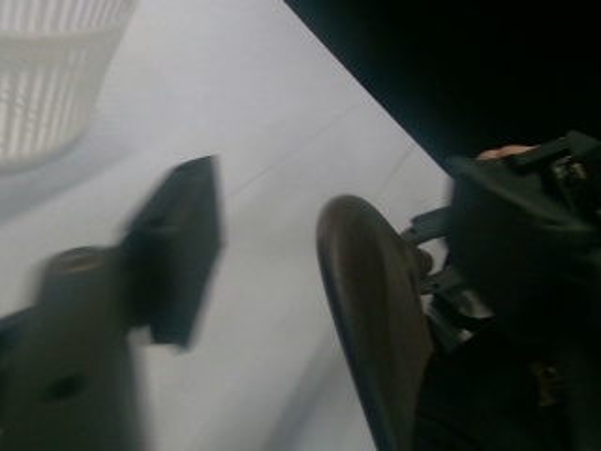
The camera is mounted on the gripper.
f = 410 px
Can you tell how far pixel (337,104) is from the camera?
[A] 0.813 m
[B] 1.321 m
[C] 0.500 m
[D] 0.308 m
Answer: [C]
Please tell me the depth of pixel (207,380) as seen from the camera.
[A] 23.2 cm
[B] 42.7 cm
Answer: [A]
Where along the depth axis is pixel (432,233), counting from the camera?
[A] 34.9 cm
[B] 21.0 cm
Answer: [B]
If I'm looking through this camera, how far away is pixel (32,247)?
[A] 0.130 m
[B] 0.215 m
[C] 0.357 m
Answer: [B]
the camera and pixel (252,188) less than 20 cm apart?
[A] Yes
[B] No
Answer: [B]
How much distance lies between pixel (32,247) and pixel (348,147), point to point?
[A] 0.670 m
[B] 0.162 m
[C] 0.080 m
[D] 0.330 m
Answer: [D]
